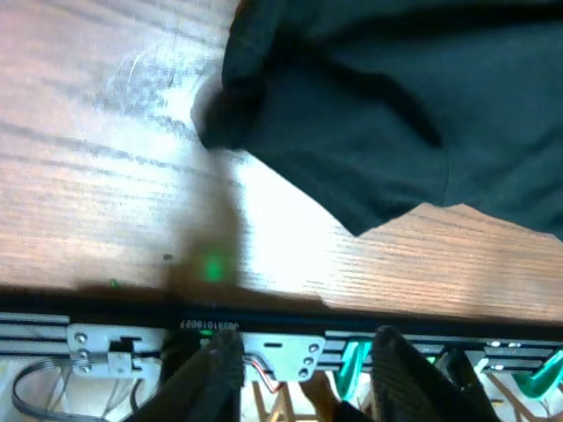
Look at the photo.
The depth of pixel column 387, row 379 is 8 centimeters.
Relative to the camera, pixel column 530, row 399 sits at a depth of 41 centimeters.
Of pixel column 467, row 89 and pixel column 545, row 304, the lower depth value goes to pixel column 467, row 89.
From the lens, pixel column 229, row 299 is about 32 centimeters away.
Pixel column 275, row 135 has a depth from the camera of 22 centimeters.
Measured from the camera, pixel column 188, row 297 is 32 centimeters away.
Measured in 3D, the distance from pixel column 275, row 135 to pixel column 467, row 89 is 12 centimeters.
